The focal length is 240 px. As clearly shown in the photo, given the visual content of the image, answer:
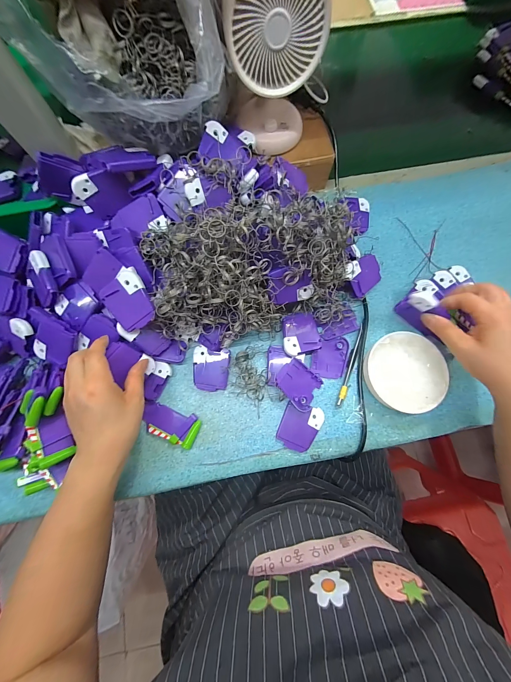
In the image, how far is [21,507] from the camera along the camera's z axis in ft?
1.016

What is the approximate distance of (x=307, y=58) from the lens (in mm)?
278

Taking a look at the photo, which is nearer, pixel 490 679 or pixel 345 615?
pixel 490 679

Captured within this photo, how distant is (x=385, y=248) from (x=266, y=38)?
296 mm

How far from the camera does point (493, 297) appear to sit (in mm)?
287

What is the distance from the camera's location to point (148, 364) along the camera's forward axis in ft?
1.068

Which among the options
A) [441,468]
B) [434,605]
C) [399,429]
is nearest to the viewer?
[434,605]

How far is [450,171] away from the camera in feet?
1.452

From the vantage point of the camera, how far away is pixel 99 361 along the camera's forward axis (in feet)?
0.848

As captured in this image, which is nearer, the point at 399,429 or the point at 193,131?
the point at 193,131

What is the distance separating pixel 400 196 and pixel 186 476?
55.6 centimetres

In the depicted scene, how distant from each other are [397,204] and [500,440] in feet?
1.235

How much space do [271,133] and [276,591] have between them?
543 mm

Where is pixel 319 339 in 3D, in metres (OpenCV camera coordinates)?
(0.089, -0.001, 0.340)

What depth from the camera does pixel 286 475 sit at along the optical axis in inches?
18.45

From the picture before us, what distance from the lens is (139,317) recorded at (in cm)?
29.2

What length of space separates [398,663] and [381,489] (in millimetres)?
300

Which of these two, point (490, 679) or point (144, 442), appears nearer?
point (490, 679)

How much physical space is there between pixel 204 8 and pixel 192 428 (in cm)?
44.1

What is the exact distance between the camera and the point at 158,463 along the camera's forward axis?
1.065 feet

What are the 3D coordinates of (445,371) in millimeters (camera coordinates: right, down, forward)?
(255, 41, 328)

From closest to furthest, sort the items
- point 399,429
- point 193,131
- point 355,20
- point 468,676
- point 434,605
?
1. point 468,676
2. point 434,605
3. point 193,131
4. point 399,429
5. point 355,20

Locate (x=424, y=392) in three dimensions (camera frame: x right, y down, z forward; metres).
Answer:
(0.224, 0.068, 0.325)
